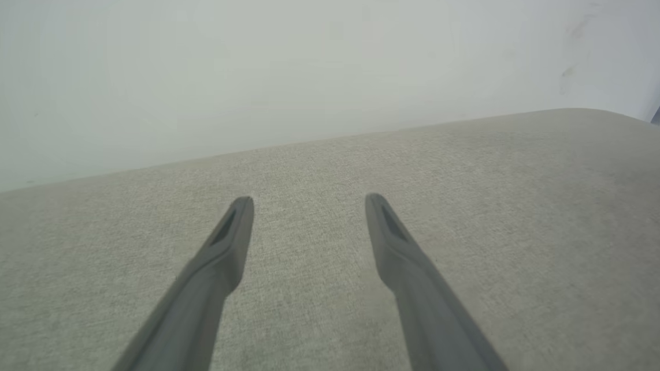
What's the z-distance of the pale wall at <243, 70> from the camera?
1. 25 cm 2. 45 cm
2
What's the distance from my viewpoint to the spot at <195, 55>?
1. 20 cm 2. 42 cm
2
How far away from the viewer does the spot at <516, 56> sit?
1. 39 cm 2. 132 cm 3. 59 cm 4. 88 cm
3
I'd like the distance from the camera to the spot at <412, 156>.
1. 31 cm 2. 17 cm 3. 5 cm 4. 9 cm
1
